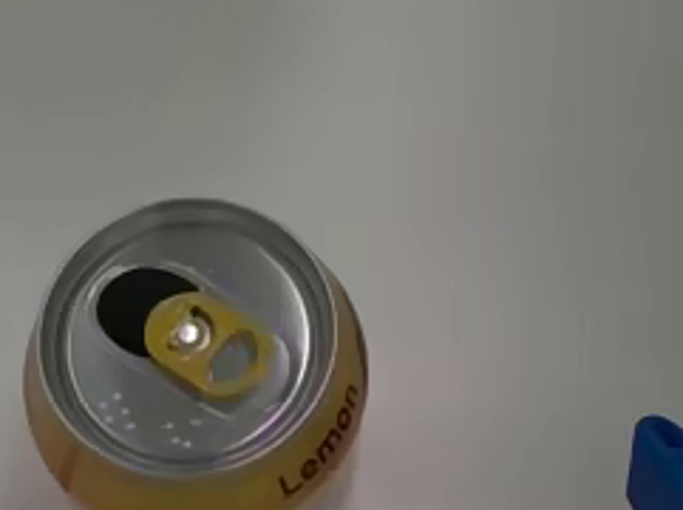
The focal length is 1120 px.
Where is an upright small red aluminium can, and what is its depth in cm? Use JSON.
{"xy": [194, 415], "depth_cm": 19.3}
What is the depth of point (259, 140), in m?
0.376
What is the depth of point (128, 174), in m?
0.371
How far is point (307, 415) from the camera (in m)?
0.194
